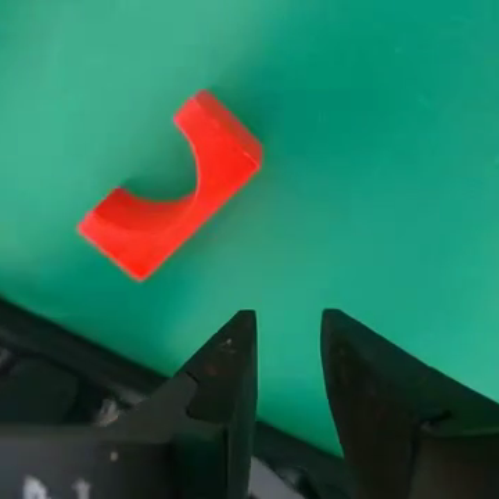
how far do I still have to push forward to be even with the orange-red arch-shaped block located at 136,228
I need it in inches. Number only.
1.9
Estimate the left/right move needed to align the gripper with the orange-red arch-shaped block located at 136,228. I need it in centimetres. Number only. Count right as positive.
-4.6
